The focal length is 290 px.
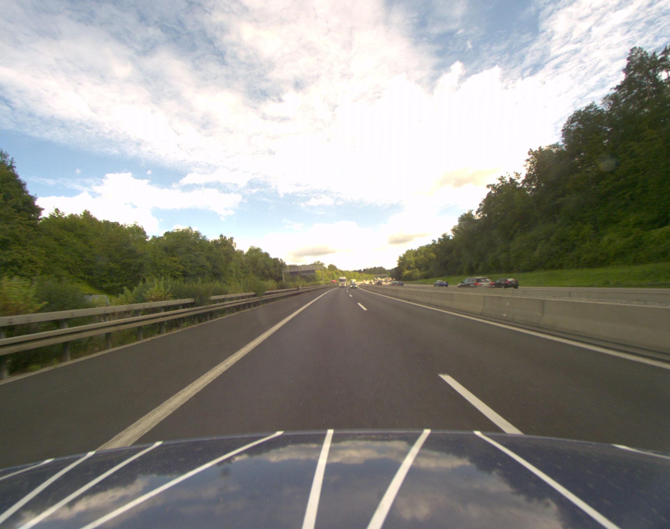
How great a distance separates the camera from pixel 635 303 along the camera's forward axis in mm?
8422

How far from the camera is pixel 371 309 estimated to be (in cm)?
1726

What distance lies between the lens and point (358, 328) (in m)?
10.4

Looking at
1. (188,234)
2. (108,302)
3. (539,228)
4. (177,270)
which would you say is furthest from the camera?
(539,228)

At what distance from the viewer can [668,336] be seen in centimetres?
550

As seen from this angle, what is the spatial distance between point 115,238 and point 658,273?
63.1 meters

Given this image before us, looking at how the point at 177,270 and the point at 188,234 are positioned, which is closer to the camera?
the point at 177,270

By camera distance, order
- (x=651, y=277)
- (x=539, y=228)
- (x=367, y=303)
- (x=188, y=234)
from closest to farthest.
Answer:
(x=367, y=303) < (x=651, y=277) < (x=188, y=234) < (x=539, y=228)

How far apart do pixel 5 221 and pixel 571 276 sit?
6754cm

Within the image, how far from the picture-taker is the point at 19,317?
614cm

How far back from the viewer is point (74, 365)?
6.98 m

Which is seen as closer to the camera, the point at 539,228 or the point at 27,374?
the point at 27,374

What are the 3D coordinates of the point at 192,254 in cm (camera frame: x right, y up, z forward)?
(-2585, 154, 5158)

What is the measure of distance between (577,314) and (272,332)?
9.08m

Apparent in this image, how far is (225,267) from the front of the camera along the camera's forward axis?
64.6 metres

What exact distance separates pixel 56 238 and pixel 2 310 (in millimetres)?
39949

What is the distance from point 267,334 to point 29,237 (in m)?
32.4

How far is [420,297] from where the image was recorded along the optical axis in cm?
2181

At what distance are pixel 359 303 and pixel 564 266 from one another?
5500cm

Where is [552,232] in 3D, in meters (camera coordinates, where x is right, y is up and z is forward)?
(45.41, 6.47, 61.28)

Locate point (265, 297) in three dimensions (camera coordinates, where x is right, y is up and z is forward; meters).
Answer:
(-6.21, -3.01, 25.14)

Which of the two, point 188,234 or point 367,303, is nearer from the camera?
point 367,303

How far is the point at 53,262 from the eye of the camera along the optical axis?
1234 inches
